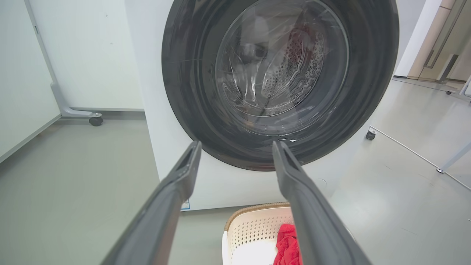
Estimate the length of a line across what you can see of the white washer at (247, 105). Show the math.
True span: about 56.2 cm
Endpoints: (144, 105), (376, 105)
Span in the image = 376 - 144 = 232 px
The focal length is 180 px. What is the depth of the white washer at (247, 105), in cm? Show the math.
Depth = focal length * true span / span in the image = 180 * 56.2 / 232 = 43.6 cm
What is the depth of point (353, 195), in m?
0.78
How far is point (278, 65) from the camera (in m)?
0.43
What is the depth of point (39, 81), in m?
0.87
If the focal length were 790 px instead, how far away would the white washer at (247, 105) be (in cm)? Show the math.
Depth = focal length * true span / span in the image = 790 * 56.2 / 232 = 191.4 cm
